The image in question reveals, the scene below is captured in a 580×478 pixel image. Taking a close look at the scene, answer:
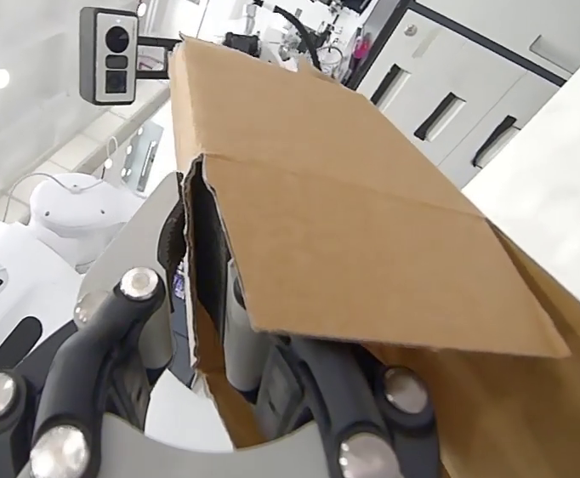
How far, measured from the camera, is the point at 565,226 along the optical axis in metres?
0.503

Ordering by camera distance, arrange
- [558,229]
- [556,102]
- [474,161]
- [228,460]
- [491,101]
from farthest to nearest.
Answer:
[474,161] → [491,101] → [556,102] → [558,229] → [228,460]

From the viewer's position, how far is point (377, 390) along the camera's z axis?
8.1cm

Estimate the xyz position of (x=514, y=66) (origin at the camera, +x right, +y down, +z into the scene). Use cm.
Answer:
(43.7, -33.5, 82.9)

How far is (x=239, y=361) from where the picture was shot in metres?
0.088

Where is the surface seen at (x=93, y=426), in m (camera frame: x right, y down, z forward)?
(-0.030, 0.028, 0.061)

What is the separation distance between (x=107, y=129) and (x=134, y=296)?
263.28 inches

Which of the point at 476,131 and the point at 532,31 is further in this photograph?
the point at 476,131

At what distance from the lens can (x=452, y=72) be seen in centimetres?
85.9

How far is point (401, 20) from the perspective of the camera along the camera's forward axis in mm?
802

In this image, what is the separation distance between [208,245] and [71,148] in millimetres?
6599

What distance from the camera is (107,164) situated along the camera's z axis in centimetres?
611.3

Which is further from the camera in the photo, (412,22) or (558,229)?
(412,22)

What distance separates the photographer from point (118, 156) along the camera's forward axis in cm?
613.5

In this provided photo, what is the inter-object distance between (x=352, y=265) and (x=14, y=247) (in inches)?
15.74

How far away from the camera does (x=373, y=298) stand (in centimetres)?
9.2

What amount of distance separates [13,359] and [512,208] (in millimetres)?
613

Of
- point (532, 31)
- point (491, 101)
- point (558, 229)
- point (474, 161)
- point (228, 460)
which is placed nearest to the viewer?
point (228, 460)

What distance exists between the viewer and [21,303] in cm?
33.8

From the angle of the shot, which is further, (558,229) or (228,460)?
(558,229)

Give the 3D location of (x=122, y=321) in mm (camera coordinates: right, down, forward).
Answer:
(-33, 16, 76)

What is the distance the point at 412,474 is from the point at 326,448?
0.56 inches

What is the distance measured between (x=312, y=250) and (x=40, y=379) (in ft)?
0.196
